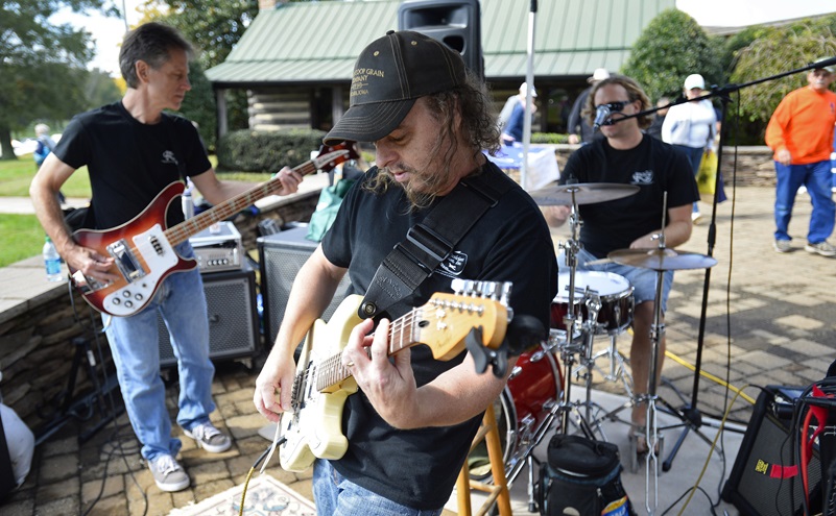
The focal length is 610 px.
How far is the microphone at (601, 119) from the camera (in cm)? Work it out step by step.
Edge pixels: (607, 105), (593, 128)
Real size parallel to the image plane ~ 14.4 cm
Size in the image = sqrt((607 - 593)**2 + (128 - 105)**2) = 27 px
Depth = focal length * real size / size in the image = 610 * 14.4 / 27 = 325.3 cm
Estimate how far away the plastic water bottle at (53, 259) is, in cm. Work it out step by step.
Edge pixels: (47, 236), (56, 281)
Real size parallel to the image plane ~ 28.8 cm
Size in the image = sqrt((56 - 47)**2 + (281 - 236)**2) = 46 px
Depth = focal length * real size / size in the image = 610 * 28.8 / 46 = 381.9 cm
